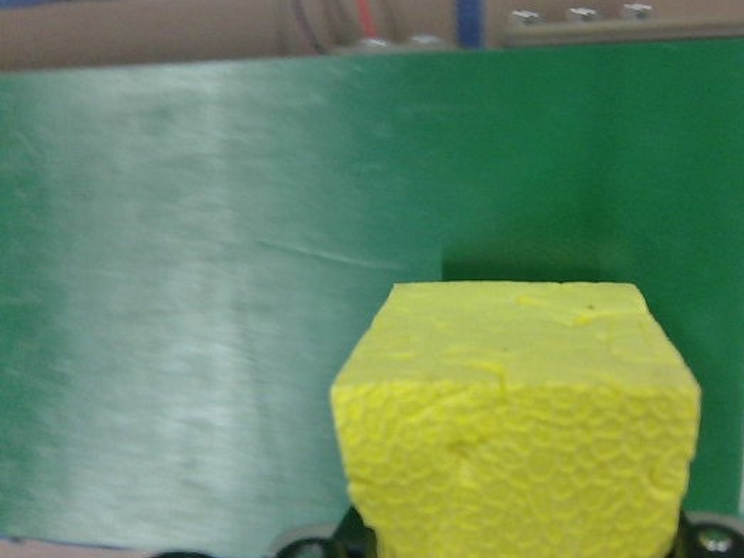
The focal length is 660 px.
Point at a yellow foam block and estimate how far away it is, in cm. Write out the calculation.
Position in the image: (517, 420)
Edge pixels: (337, 433), (696, 433)
Apparent span = 696 - 337 = 359 px
Physical span ~ 6.1 cm
Depth = focal length * physical span / apparent span = 660 * 6.1 / 359 = 11.2 cm
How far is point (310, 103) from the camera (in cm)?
17.5
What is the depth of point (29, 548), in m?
0.306
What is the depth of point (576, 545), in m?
0.116
